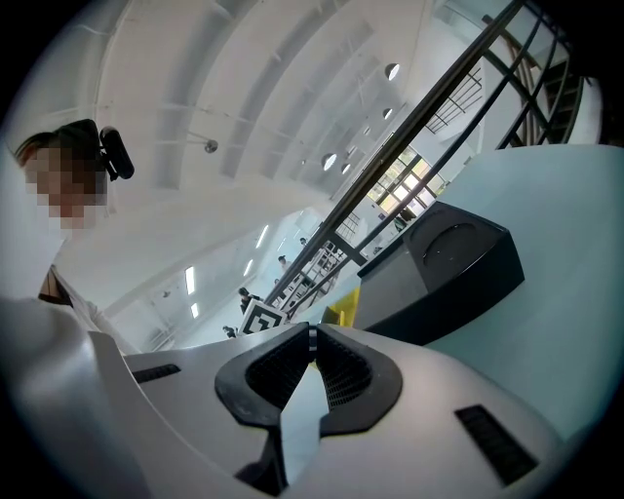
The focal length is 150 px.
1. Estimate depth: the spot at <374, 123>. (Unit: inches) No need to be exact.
Around 190 inches.
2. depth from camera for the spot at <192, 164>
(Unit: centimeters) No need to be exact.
Its depth is about 206 centimeters.
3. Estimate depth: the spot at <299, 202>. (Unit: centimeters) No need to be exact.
Approximately 480 centimeters.
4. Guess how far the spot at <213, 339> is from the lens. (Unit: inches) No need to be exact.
Estimated at 170 inches.
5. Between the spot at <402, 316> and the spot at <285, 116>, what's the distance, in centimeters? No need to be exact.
Close to 452 centimeters.
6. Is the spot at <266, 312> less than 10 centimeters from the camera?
nope
